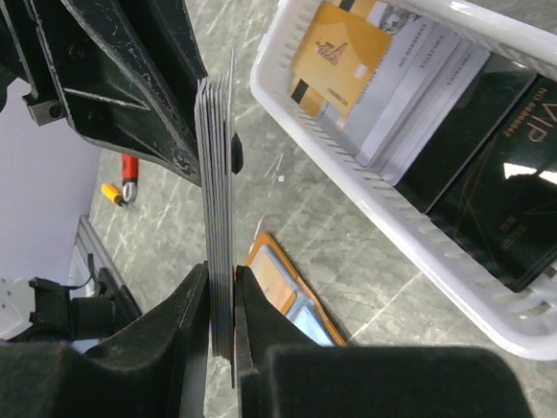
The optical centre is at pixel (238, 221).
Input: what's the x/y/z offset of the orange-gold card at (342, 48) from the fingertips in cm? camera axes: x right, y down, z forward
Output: (7.7, -13.7, 13.3)
